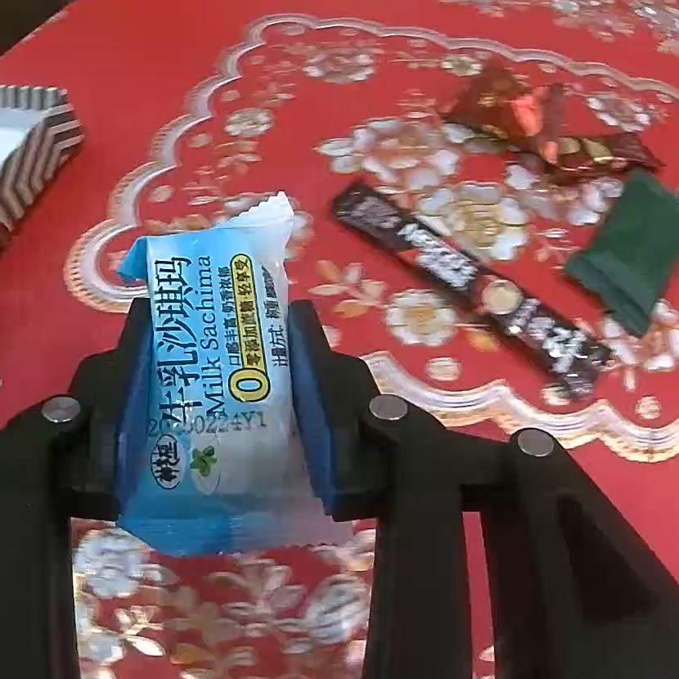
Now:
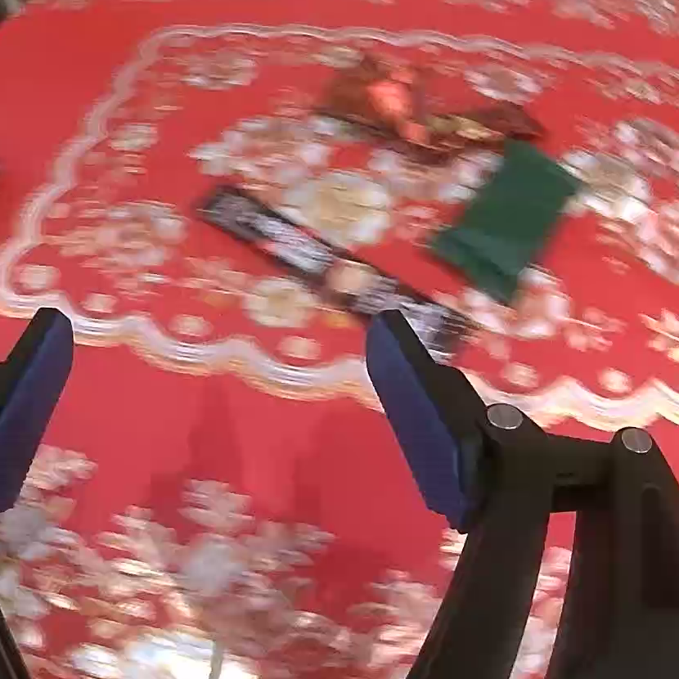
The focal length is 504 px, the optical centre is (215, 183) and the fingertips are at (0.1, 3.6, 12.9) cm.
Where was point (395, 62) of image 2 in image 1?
[518, 77]
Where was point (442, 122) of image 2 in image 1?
[572, 143]
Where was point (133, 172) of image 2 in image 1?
[248, 160]
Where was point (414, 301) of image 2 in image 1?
[557, 325]
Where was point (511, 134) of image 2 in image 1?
[634, 163]
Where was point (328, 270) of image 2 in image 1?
[472, 286]
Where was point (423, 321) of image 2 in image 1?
[562, 347]
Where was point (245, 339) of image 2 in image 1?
[383, 354]
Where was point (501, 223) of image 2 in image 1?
[637, 254]
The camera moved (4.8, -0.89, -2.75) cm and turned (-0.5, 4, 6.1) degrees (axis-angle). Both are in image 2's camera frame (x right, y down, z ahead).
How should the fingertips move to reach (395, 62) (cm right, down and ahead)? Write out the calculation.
In image 1: (518, 77)
Lens distortion: too large to triangulate
Depth by eye ≈ 33.2 cm
Right of the camera ≈ 12.6 cm
Down from the camera ≈ -8.5 cm
From the fingertips = (right, down, depth) - fingertips = (12.6, -8.5, 33.2) - (0.1, 3.6, 12.9) = (12.5, -12.1, 20.3) cm
Is that point where the fingertips would close? no
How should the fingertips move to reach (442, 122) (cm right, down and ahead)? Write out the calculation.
In image 1: (572, 143)
Lens distortion: too large to triangulate
Depth by eye ≈ 26.9 cm
Right of the camera ≈ 13.1 cm
Down from the camera ≈ -3.6 cm
From the fingertips = (right, down, depth) - fingertips = (13.1, -3.6, 26.9) - (0.1, 3.6, 12.9) = (13.0, -7.2, 14.0) cm
Is that point where the fingertips would close? no
